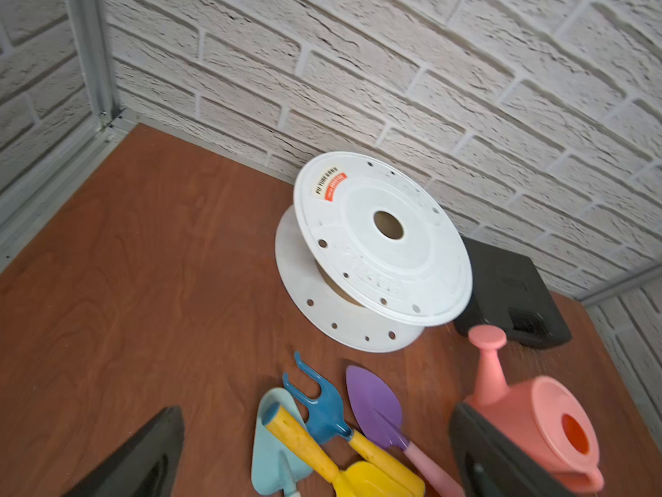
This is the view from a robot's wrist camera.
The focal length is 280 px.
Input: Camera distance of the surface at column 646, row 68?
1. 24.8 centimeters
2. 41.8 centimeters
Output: 2
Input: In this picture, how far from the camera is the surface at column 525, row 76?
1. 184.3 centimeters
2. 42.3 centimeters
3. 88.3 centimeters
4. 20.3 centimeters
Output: 2
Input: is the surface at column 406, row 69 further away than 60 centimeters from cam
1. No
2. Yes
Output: 1
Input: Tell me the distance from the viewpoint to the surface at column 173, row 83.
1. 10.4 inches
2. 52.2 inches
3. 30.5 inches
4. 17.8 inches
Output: 4
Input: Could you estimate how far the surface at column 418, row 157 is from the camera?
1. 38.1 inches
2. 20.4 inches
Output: 2
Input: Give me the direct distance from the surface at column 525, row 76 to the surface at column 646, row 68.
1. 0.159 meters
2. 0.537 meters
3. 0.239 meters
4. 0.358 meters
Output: 1
